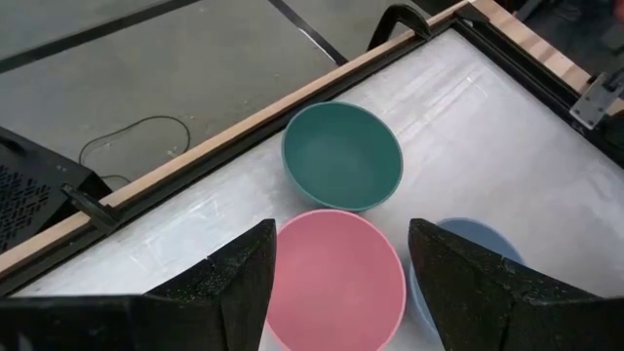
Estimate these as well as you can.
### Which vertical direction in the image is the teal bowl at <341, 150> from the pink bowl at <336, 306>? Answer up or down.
up

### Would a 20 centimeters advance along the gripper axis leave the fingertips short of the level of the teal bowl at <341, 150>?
yes

